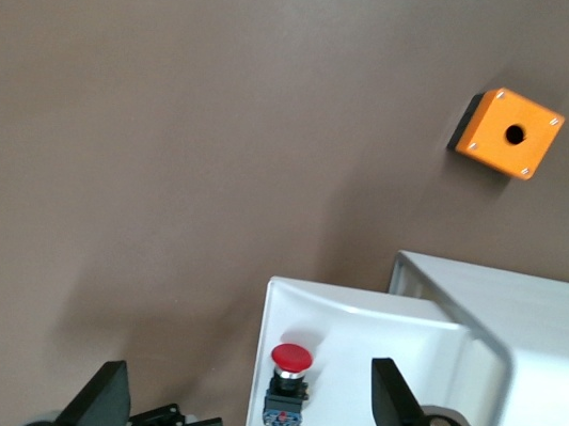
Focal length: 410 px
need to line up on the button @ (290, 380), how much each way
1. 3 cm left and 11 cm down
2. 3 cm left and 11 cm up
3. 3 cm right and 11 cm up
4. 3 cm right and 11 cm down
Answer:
4. 3 cm right and 11 cm down
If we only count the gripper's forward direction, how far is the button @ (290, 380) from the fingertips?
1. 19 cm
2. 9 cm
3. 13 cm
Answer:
1. 19 cm
